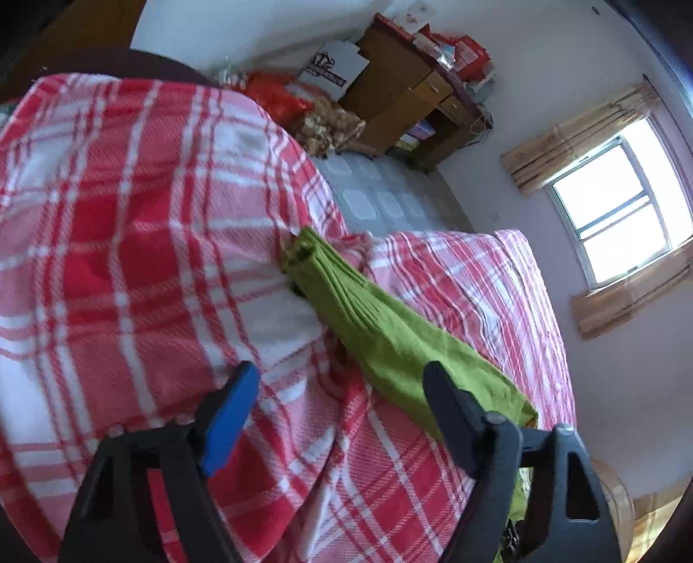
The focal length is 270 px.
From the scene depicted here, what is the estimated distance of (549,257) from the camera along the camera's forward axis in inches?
60.48

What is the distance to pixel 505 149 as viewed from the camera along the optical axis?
152.4cm

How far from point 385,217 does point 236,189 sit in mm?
1290

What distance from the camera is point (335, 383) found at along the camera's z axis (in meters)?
0.128

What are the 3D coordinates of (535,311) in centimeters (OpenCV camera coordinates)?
(52.8, 4.2, 56.9)

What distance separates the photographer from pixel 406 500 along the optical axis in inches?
5.19

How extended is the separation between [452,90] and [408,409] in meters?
1.584

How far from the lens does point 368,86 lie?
1074 mm

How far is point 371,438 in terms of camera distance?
0.134m

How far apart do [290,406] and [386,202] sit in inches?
56.77

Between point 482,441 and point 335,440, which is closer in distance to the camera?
point 482,441

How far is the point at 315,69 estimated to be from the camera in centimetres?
107.4

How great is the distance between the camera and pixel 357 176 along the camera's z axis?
1328mm

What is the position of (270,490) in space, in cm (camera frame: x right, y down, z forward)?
(-2.7, 7.8, 8.2)

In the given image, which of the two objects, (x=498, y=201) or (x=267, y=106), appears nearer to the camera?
(x=267, y=106)

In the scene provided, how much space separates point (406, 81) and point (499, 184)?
1186 millimetres

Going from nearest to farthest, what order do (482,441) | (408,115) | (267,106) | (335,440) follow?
1. (482,441)
2. (335,440)
3. (267,106)
4. (408,115)

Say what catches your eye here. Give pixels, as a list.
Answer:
- plaid bedspread (130, 243)
